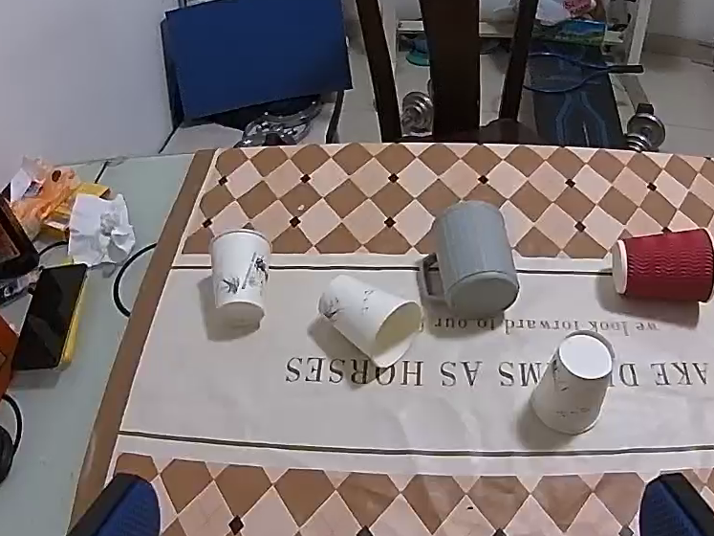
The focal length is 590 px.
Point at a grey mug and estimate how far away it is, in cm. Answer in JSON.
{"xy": [474, 256], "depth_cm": 60.4}
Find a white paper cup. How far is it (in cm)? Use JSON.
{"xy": [240, 284], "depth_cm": 62.4}
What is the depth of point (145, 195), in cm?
81.4
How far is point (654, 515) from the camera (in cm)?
10.5
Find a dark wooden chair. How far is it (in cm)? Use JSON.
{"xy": [450, 21], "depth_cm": 118.9}
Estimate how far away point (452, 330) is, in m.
0.644
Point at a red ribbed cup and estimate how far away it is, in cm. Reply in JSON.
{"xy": [667, 265], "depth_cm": 60.9}
